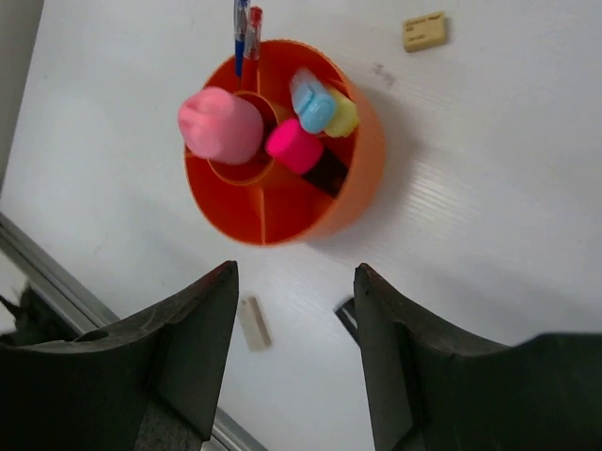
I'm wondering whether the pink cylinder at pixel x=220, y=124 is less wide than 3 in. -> Yes
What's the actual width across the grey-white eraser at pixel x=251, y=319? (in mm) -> 23 mm
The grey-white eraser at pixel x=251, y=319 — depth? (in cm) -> I'd say 37.4 cm.
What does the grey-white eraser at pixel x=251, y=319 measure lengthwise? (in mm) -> Somewhere around 54 mm.
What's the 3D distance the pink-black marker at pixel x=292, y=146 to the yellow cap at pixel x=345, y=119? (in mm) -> Estimated: 35 mm.
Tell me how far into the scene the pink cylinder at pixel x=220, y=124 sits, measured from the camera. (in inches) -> It's 8.1 in away.
